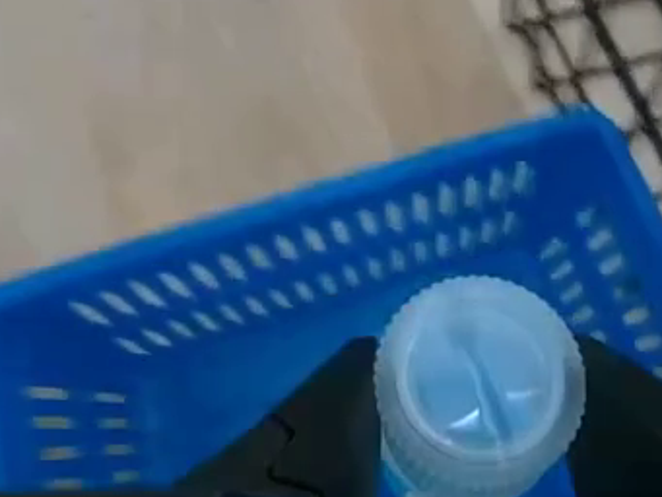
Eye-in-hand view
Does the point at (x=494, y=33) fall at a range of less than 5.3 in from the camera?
No
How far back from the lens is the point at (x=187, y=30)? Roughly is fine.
It's roughly 9 in from the lens.
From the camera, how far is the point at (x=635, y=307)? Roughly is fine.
Roughly 6 in.
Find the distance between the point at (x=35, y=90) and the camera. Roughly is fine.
9 in, roughly.
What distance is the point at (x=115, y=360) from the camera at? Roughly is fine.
The camera is 7 in from the point at (x=115, y=360).
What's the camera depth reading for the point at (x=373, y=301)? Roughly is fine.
Roughly 7 in from the viewpoint.
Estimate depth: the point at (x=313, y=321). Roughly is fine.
I'd estimate 7 in.
